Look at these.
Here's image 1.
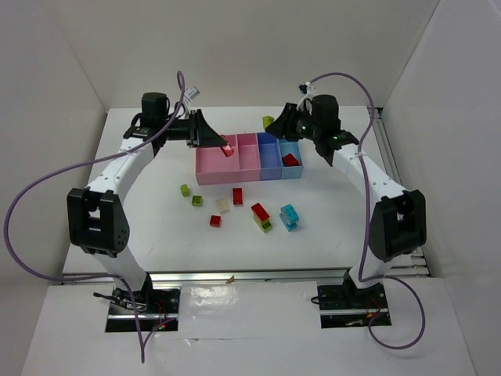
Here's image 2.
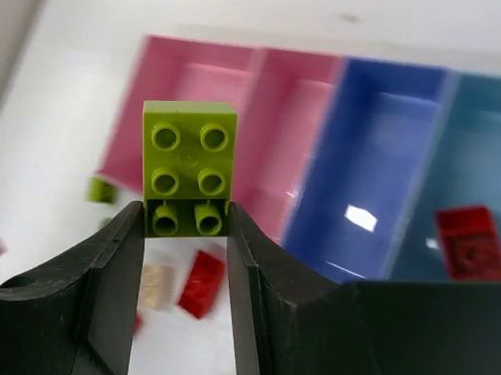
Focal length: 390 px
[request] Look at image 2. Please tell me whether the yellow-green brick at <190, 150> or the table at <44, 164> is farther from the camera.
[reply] The table is more distant.
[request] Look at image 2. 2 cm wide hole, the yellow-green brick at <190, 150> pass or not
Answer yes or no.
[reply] no
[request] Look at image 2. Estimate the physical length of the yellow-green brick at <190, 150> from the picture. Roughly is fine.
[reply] Somewhere around 5 cm.
